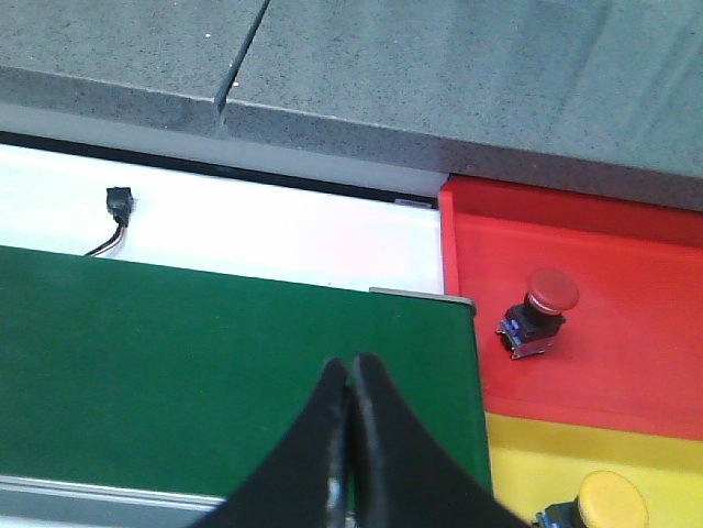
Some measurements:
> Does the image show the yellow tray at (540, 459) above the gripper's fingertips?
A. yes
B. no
B. no
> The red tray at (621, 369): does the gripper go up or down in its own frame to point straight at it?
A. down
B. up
A. down
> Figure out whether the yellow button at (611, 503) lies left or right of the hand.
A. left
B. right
B. right
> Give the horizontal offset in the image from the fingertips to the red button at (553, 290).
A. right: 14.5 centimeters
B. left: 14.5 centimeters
A. right: 14.5 centimeters
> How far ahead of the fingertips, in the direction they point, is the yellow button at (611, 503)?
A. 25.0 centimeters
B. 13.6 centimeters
B. 13.6 centimeters
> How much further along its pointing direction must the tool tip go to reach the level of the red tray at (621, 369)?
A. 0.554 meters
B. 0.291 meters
B. 0.291 meters
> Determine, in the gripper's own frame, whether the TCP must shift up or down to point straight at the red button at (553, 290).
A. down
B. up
A. down
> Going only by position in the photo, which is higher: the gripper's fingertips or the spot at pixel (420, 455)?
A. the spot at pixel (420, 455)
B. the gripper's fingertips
B. the gripper's fingertips
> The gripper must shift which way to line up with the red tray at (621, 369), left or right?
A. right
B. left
A. right
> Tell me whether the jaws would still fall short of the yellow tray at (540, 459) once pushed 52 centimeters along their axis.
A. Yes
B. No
B. No
